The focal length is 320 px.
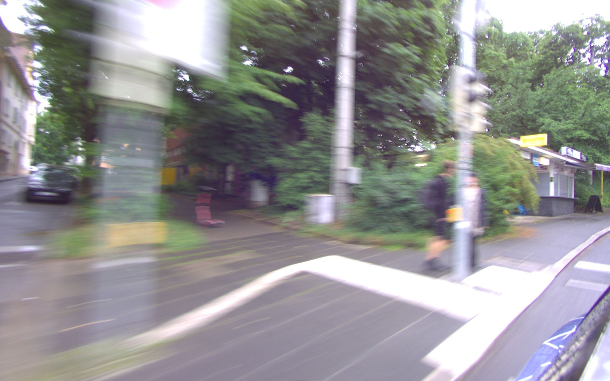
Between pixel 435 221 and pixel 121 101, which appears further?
pixel 121 101

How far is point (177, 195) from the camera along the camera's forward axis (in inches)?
958

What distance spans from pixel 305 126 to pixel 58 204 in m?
12.1

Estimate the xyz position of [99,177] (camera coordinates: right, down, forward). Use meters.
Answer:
(-5.40, -0.25, 8.47)

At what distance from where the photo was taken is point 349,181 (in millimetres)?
10008

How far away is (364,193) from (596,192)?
2155 centimetres

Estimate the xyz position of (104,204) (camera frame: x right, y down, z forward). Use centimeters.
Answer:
(-535, 46, 860)

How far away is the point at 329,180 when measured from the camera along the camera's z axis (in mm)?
11389

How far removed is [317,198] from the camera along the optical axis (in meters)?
9.46

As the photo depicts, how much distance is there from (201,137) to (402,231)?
9858 millimetres

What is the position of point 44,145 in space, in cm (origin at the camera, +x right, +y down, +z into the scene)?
(-5061, -778, 6218)

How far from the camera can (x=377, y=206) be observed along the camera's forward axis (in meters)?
7.93

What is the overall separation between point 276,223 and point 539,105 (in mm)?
20961

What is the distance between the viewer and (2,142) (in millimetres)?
32440

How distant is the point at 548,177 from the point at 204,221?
17.5 meters

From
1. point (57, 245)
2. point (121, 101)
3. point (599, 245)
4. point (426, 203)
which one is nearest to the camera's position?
point (426, 203)

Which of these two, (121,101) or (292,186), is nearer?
(121,101)

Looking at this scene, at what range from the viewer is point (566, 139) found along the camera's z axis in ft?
58.9

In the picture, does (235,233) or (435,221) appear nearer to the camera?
(435,221)

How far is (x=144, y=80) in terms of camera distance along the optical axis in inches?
107

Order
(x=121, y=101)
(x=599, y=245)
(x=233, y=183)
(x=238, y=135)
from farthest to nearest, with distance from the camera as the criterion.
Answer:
(x=233, y=183), (x=238, y=135), (x=599, y=245), (x=121, y=101)

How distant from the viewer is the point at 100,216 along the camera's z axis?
22.4ft

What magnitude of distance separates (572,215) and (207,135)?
730 inches
